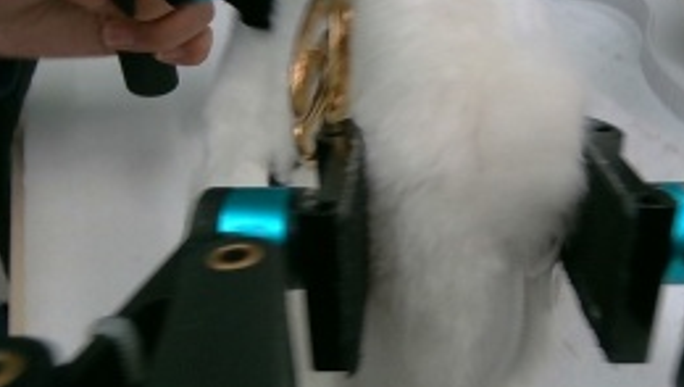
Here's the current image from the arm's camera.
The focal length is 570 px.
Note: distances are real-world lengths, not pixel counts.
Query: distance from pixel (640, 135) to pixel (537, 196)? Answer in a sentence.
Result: The distance from pixel (640, 135) to pixel (537, 196) is 17.1 cm.
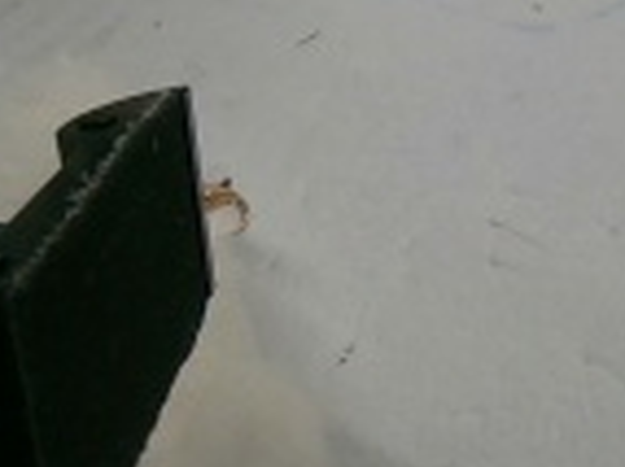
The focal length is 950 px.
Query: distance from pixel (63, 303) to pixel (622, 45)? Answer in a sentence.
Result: The distance from pixel (63, 303) to pixel (622, 45) is 19.0 cm.
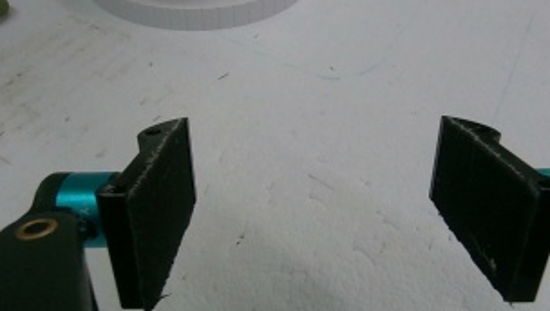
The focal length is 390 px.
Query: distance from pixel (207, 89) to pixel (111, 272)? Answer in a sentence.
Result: The distance from pixel (207, 89) to pixel (111, 272) is 10.8 cm.
